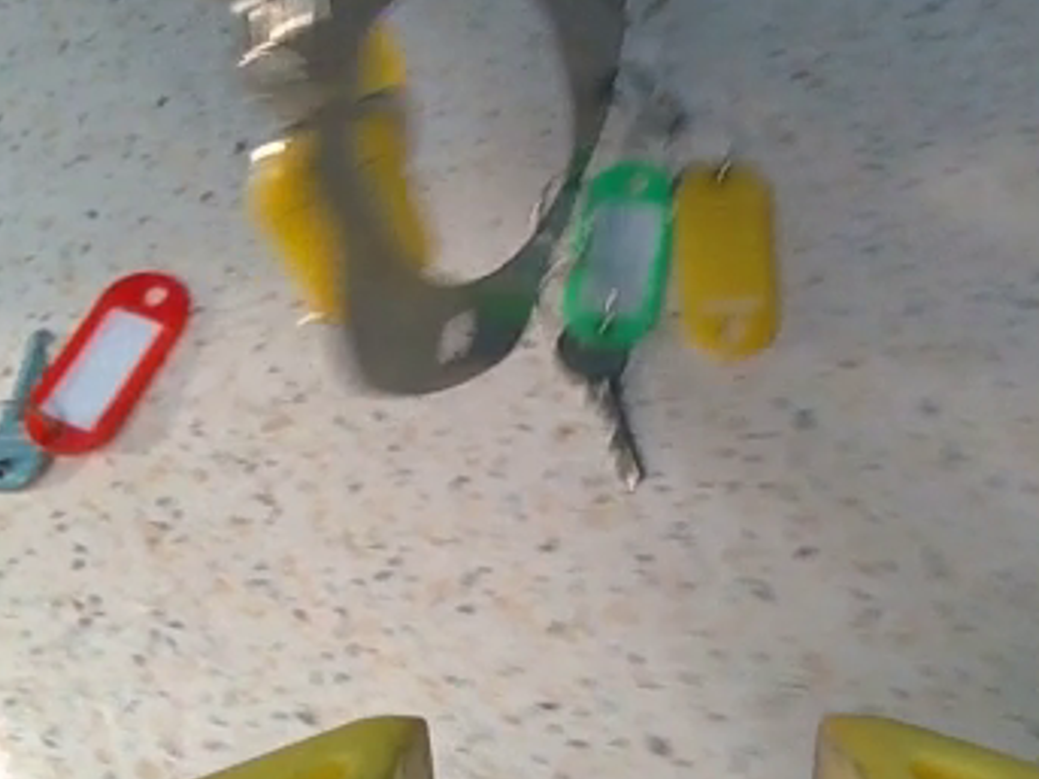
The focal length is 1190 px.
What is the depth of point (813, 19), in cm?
30.2
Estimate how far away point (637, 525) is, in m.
0.248
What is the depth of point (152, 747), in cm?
23.5
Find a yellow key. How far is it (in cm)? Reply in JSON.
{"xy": [725, 262], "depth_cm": 26.3}
